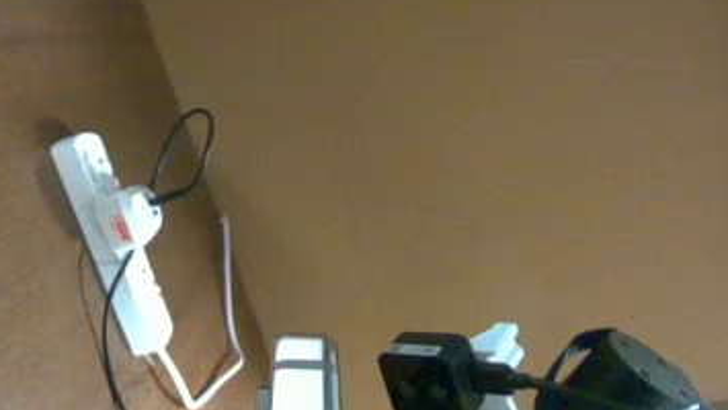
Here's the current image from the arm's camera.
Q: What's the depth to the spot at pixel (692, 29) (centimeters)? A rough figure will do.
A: The camera is 89 centimeters from the spot at pixel (692, 29).
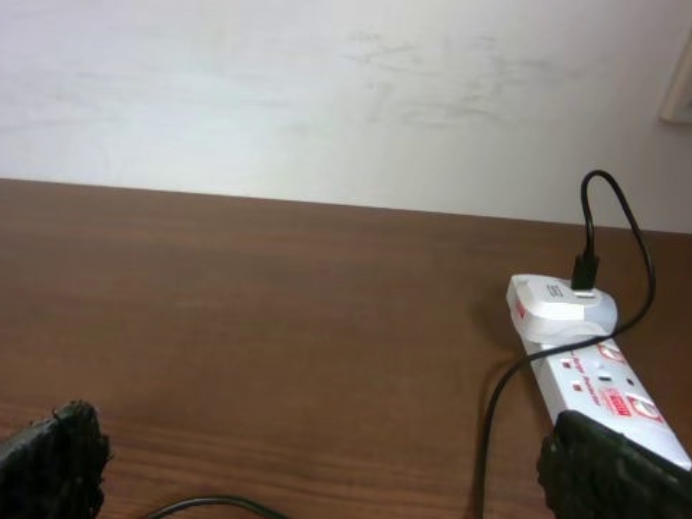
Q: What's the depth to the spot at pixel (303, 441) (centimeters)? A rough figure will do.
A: The camera is 29 centimeters from the spot at pixel (303, 441).
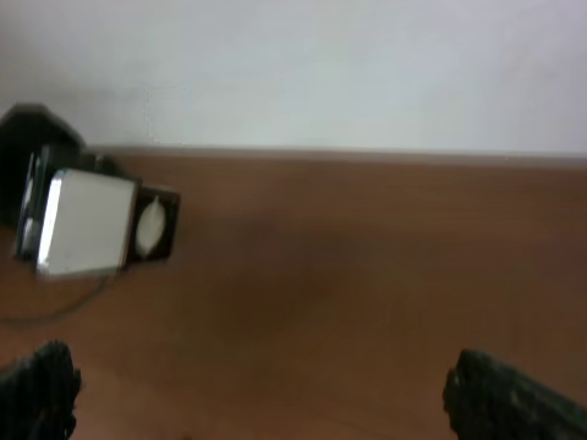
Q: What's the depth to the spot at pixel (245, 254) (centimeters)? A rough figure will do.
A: The camera is 56 centimeters from the spot at pixel (245, 254).
